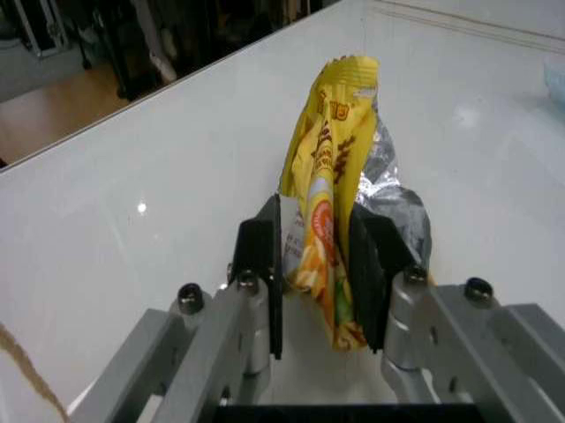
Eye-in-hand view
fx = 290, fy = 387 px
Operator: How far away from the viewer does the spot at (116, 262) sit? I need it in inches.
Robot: It's about 5.5 inches away.
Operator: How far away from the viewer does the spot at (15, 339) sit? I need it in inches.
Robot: It's about 4.7 inches away.
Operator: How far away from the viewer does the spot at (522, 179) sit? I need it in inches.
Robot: It's about 6.5 inches away.
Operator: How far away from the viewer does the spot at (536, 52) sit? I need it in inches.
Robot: It's about 10.2 inches away.
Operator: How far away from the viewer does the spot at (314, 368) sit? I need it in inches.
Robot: It's about 4.4 inches away.
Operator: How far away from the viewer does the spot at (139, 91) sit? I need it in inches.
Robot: It's about 73.9 inches away.
